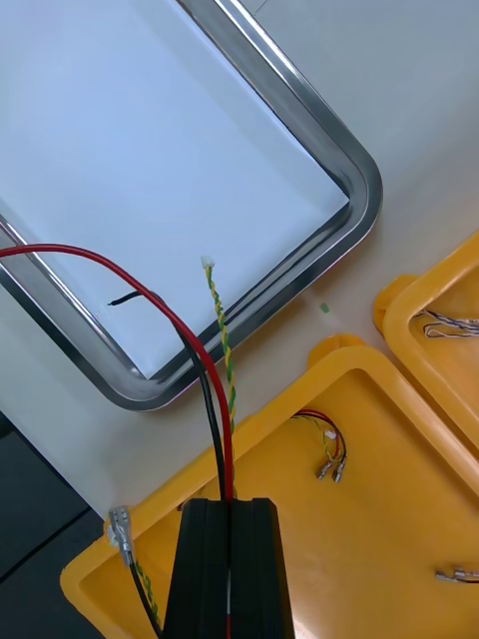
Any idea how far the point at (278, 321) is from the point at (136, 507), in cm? My estimate is 17.5 centimeters.
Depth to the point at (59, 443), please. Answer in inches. It's roughly 14.2 inches from the lens.
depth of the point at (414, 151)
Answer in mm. Somewhere near 275 millimeters.
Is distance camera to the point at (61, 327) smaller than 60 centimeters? Yes.
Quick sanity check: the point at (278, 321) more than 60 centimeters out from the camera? No.
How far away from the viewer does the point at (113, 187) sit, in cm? It's 30.4 centimeters away.
